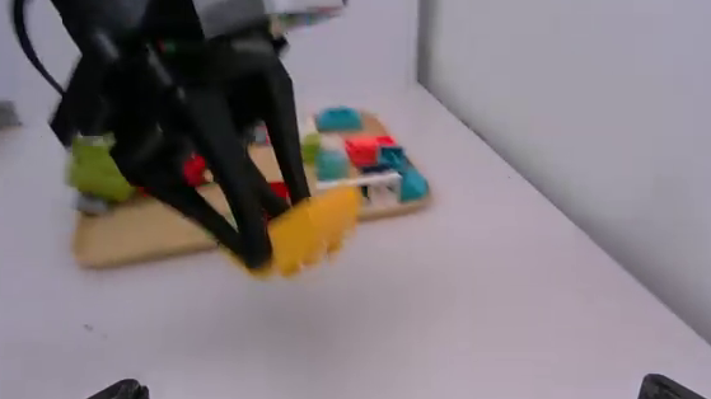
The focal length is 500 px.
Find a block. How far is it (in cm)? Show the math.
Position in the image: (338, 118)
Endpoints: (317, 119), (360, 119)
Size in the image = 360 − 317 = 43 px
True size ≈ 6.1 cm
Depth = focal length × true size ÷ size in the image = 500 × 6.1 ÷ 43 = 70.9 cm
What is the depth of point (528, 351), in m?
0.401
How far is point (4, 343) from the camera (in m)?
0.396
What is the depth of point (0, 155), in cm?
64.6
